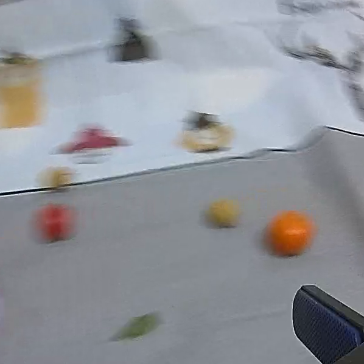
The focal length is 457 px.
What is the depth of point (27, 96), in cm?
61.8
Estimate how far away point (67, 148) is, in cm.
55.7
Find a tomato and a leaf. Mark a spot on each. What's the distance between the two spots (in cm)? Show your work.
Tomato: at (56, 223), depth ≈ 42.9 cm
Leaf: at (138, 326), depth ≈ 34.2 cm
Difference across the image ≈ 10.8 cm
Depth difference = 42.9 − 34.2 = 8.7 cm
Total distance = √(difference across the image² + depth difference²) = √(10.8² + 8.7²) = 13.9 cm
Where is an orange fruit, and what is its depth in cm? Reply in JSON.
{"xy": [289, 233], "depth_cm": 37.4}
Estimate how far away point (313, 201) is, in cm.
42.4
